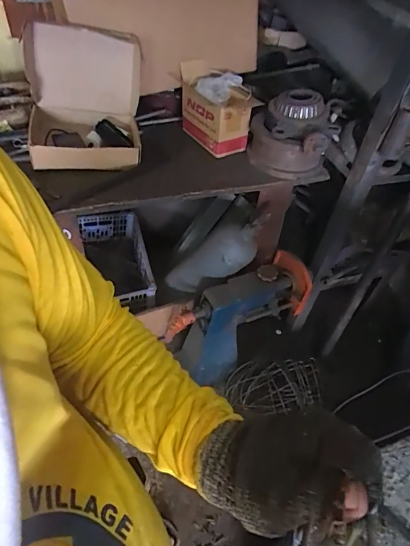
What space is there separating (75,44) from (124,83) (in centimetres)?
14.7

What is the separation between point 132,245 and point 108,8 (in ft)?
2.79

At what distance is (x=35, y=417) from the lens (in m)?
0.22

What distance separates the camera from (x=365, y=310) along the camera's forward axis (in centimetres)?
168.0

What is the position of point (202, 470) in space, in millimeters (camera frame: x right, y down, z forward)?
(-2, 145, 279)

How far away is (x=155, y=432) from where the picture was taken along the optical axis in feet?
1.03

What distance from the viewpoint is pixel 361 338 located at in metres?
1.75

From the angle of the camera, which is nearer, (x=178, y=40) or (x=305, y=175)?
(x=305, y=175)

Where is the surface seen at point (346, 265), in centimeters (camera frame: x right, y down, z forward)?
(51.1, -2.7, 135.5)

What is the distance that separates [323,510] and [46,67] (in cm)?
108.2

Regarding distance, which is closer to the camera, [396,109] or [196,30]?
[396,109]

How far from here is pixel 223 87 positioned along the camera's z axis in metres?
1.07

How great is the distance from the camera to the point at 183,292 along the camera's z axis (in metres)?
1.43

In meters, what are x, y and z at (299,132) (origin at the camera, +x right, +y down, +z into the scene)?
(0.241, -0.359, 0.948)

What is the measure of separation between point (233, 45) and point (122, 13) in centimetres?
46.2

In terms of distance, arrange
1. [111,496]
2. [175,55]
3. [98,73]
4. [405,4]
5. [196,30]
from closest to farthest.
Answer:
[111,496], [405,4], [98,73], [196,30], [175,55]

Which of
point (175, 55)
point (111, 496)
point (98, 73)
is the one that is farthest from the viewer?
point (175, 55)

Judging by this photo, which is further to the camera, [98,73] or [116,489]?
[98,73]

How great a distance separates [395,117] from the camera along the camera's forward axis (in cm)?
87.4

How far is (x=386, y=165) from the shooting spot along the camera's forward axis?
3.283 ft

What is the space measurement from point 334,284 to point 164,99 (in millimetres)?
881

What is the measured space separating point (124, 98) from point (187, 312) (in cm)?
65.7

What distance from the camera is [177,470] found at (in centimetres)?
29.9
